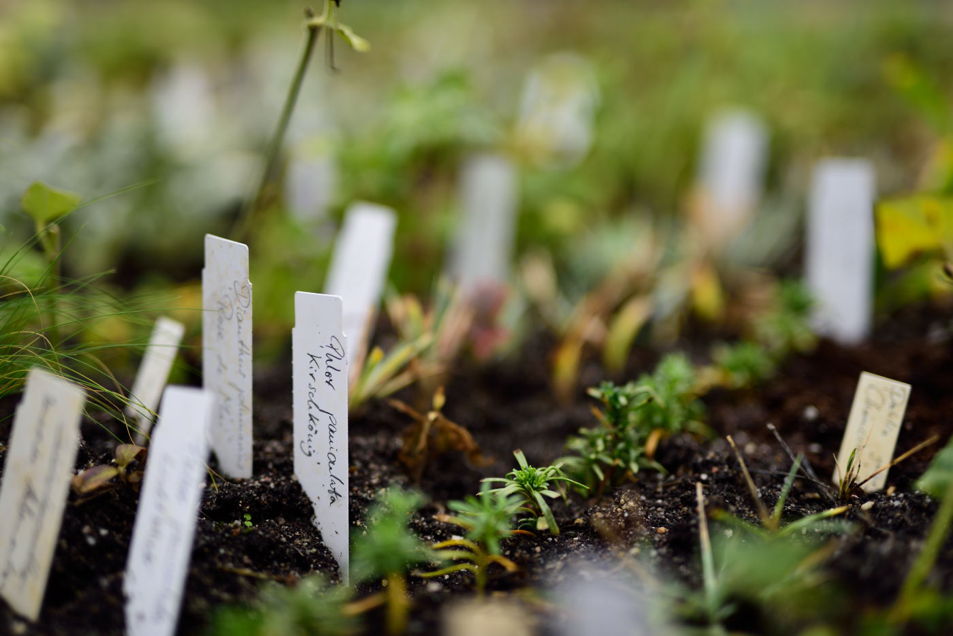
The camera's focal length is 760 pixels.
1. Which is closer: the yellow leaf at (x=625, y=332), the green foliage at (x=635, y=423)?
The green foliage.
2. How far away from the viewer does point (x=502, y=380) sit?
39 centimeters.
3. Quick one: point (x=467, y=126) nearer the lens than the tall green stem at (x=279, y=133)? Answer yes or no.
No.
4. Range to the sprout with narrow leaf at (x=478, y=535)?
22 centimeters.
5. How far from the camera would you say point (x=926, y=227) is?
31 centimeters.
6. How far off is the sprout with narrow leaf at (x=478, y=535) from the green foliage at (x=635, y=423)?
9 centimeters.
